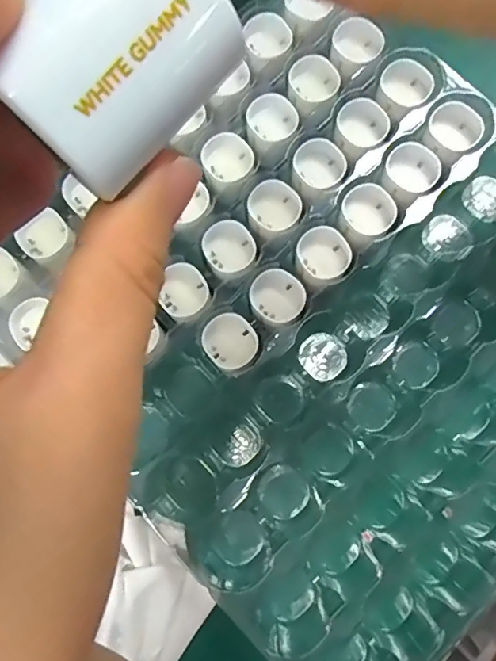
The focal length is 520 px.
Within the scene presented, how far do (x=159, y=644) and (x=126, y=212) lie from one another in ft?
0.891

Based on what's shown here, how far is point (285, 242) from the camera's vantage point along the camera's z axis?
0.304m

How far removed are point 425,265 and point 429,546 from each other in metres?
0.166

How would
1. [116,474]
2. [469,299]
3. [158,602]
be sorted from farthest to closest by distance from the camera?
[469,299] → [158,602] → [116,474]

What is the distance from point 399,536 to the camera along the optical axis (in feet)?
0.987

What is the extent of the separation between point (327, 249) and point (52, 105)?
0.239 meters

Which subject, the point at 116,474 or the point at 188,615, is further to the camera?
the point at 188,615

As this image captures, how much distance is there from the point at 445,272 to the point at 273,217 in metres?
0.111

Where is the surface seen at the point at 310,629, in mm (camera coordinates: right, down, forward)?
(34, 161, 280)

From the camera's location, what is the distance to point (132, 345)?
9.1cm

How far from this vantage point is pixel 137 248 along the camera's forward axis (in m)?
0.093

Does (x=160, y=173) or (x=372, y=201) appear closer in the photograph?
(x=160, y=173)

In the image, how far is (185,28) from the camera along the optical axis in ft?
0.264

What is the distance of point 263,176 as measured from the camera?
12.08 inches

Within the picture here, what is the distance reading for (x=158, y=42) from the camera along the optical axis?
0.080 metres

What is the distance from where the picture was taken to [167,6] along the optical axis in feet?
0.258

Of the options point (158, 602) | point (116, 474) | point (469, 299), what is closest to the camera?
point (116, 474)

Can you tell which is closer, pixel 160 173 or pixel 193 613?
pixel 160 173

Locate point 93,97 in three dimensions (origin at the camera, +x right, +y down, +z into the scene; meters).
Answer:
(-0.023, -0.035, 0.078)

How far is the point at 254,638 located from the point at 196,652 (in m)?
0.052

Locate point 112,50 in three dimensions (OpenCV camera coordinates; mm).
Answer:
(-20, -42, 78)

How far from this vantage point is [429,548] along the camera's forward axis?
29.7 centimetres

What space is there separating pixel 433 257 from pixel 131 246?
267 millimetres
